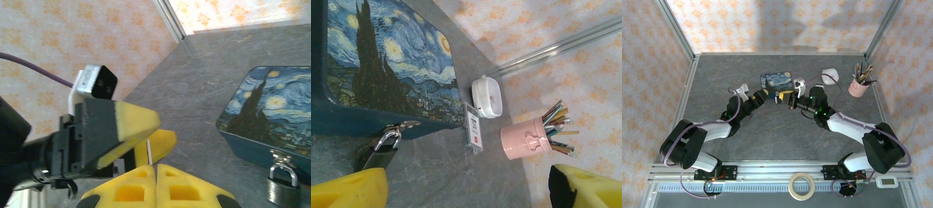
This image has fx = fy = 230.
**To grab the padlock at pixel (382, 151), do I steer left or right? Tell me briefly.**
Left, that's it.

**How far to go forward till I'm level with the padlock at pixel (382, 151)? Tell me briefly.**
Approximately 9.3cm.

